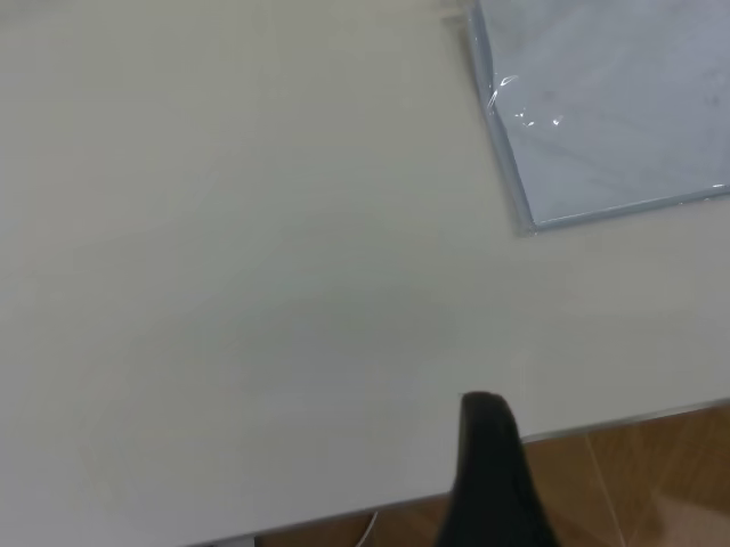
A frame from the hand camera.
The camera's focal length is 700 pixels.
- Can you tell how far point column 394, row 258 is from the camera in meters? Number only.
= 0.520
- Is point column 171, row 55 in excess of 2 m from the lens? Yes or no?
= no
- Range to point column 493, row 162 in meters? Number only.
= 0.554
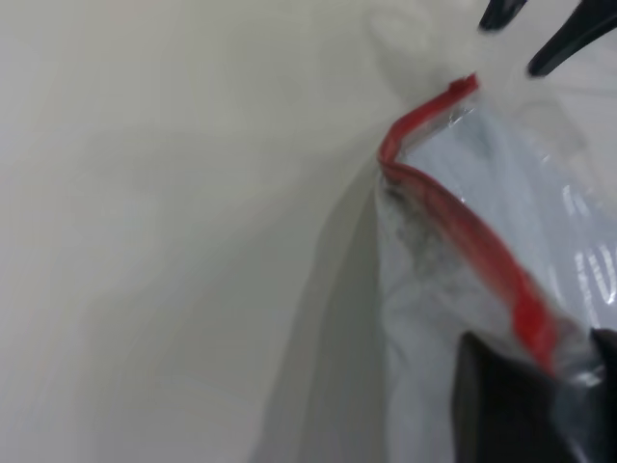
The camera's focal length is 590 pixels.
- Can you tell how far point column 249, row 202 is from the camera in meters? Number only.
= 0.310
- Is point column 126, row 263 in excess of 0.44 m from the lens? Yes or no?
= no
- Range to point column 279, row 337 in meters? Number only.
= 0.274
